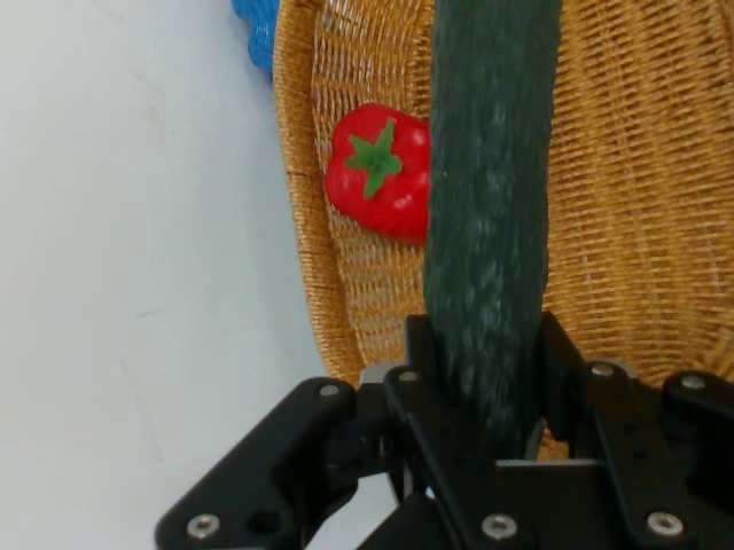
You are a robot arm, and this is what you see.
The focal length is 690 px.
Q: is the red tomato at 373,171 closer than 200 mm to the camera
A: nope
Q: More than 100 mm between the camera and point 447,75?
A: yep
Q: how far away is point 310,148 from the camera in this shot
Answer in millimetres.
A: Around 401 mm.
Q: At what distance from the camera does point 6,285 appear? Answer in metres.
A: It's 0.496 m away.
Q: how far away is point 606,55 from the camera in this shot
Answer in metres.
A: I'd estimate 0.353 m.
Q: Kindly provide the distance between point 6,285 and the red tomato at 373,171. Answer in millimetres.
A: 296 mm or so.
